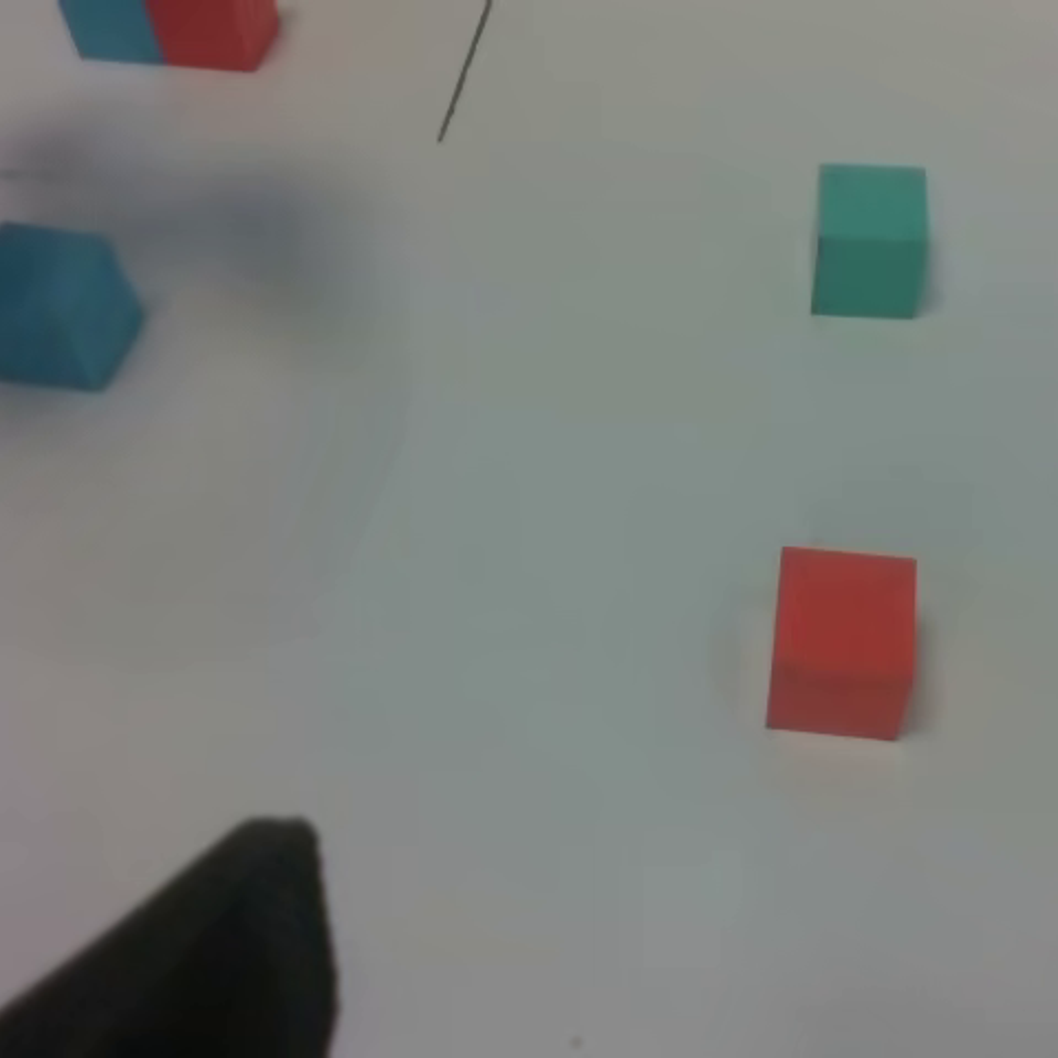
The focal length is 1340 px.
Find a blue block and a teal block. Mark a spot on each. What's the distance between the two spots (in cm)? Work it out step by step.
Blue block: pixel (62, 305), depth ≈ 46.0 cm
Teal block: pixel (871, 241), depth ≈ 49.3 cm
Gap across the image ≈ 28.0 cm
Depth gap = 49.3 - 46.0 = 3.3 cm
Straight-line distance = sqrt(gap across the image^2 + depth gap^2) = sqrt(28.0^2 + 3.3^2) = 28.2 cm
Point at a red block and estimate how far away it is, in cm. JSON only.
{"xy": [845, 640], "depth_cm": 37.7}
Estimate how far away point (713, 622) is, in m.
0.43
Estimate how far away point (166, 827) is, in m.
0.38
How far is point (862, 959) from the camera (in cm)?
36.3
